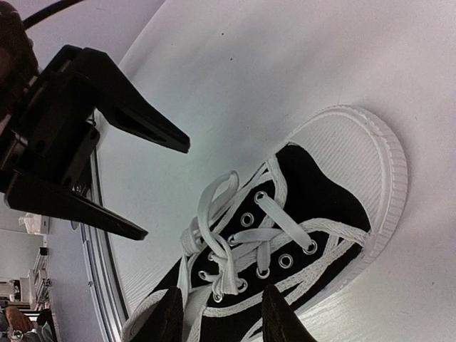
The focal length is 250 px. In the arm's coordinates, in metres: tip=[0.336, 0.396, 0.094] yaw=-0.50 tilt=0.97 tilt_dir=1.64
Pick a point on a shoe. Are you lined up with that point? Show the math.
Shoe: pixel (317, 213)
Going straight down, the gripper lands at: (275, 280)
Gap right in the picture ≈ 0.024 m
Gap up in the picture ≈ 0.037 m
Picture right, in the arm's axes = (cos(yaw), sin(yaw)) = (cos(-0.50), sin(-0.50)) = (0.878, -0.479)
Picture up, in the arm's axes = (-sin(yaw), cos(yaw)) = (0.479, 0.878)
Move = gap right × picture right + gap up × picture up = 0.024 × (0.878, -0.479) + 0.037 × (0.479, 0.878) = (0.039, 0.021) m
Target = tip + move = (0.336, 0.396) + (0.039, 0.021) = (0.375, 0.417) m
Distance to move = √(0.039² + 0.021²) = 0.044 m
Lined up (within 0.02 m)? 0.044 ≥ 0.02, so no
